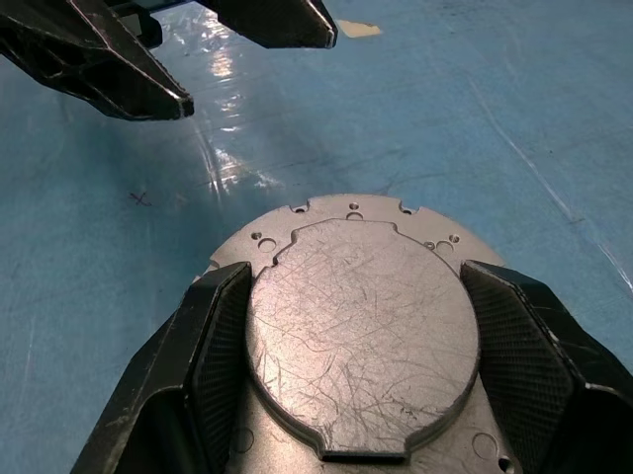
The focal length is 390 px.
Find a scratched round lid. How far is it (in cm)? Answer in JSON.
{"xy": [363, 338], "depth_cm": 8.2}
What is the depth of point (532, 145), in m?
0.19
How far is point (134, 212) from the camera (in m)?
0.18
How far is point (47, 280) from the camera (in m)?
0.16
